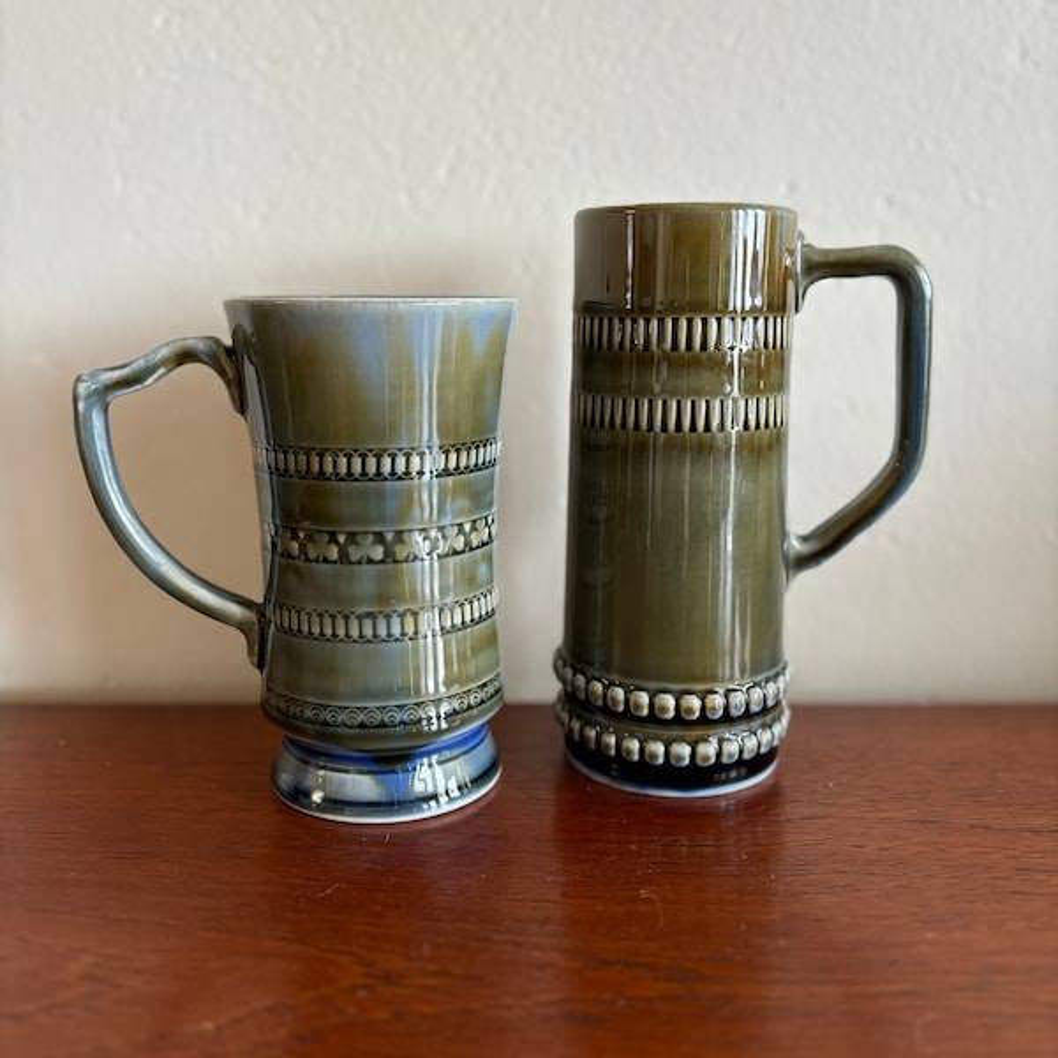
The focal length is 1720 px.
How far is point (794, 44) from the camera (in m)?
0.521
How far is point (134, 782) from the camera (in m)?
0.494
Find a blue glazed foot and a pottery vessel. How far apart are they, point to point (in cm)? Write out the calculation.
Blue glazed foot: at (387, 778), depth: about 47.0 cm
Pottery vessel: at (697, 484), depth: about 47.0 cm
Offset across the image: about 11.7 cm
Depth offset = 47.0 - 47.0 = 0.0 cm
Total distance = sqrt(offset across the image^2 + depth offset^2) = sqrt(11.7^2 + 0.0^2) = 11.7 cm
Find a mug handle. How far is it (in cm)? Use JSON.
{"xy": [907, 392], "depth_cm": 48.6}
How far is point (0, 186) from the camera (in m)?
0.527
